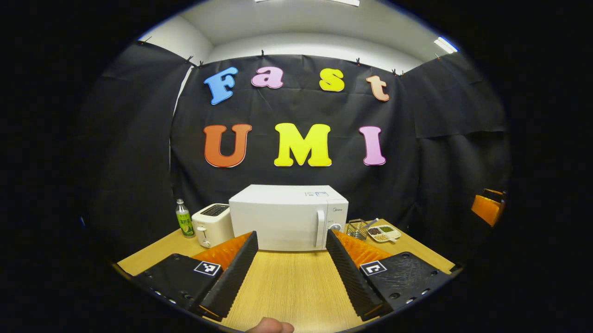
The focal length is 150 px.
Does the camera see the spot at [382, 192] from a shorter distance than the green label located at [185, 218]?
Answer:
no
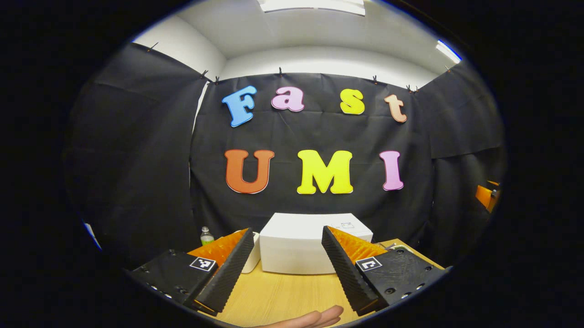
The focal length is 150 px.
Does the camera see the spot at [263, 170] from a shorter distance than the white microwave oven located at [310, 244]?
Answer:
no
